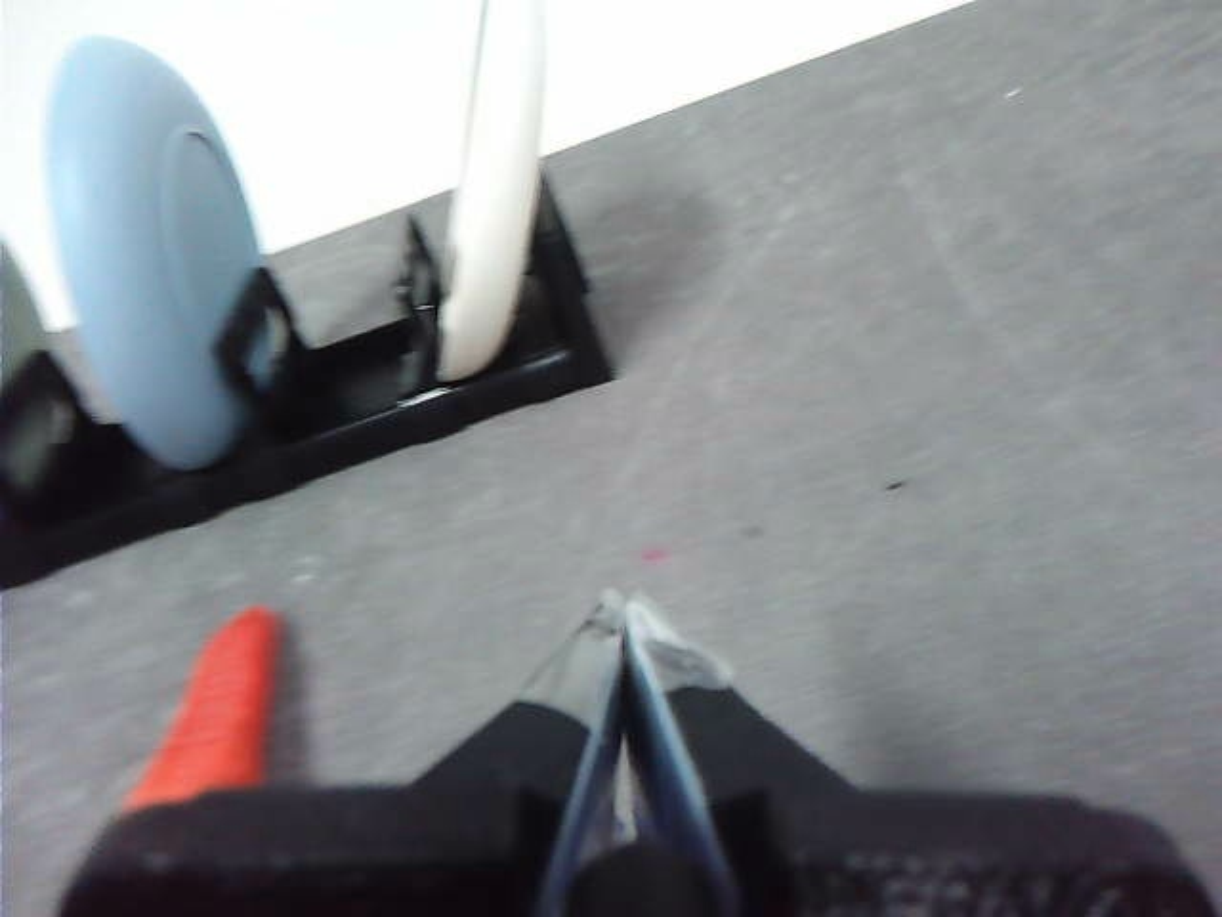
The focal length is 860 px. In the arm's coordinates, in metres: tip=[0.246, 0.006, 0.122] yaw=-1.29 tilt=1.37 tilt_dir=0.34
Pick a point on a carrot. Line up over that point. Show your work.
Carrot: pixel (216, 713)
Going straight down, the gripper lands: below the image
Offset right in the image ≈ -0.174 m
Offset up in the image ≈ 0.102 m
Image right, in the arm's axes = (cos(yaw), sin(yaw)) = (cos(-1.29), sin(-1.29)) = (0.277, -0.961)
Image up, in the arm's axes = (-sin(yaw), cos(yaw)) = (0.961, 0.277)
Move = offset right × image right + offset up × image up = -0.174 × (0.277, -0.961) + 0.102 × (0.961, 0.277) = (0.050, 0.195) m
New position = tip + move = (0.246, 0.006) + (0.050, 0.195) = (0.296, 0.201) m
Distance to move = √(0.050² + 0.195²) = 0.201 m
Lined up before moving (within 0.02 m)? 0.201 ≥ 0.02, so no
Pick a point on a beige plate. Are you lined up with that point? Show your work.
Beige plate: pixel (493, 182)
Going straight down, the gripper lands: below the image
Offset right in the image ≈ -0.050 m
Offset up in the image ≈ 0.246 m
Image right, in the arm's axes = (cos(yaw), sin(yaw)) = (cos(-1.29), sin(-1.29)) = (0.277, -0.961)
Image up, in the arm's axes = (-sin(yaw), cos(yaw)) = (0.961, 0.277)
Move = offset right × image right + offset up × image up = -0.050 × (0.277, -0.961) + 0.246 × (0.961, 0.277) = (0.223, 0.116) m
New position = tip + move = (0.246, 0.006) + (0.223, 0.116) = (0.469, 0.122) m
Distance to move = √(0.223² + 0.116²) = 0.251 m
Lined up (within 0.02 m)? 0.251 ≥ 0.02, so no
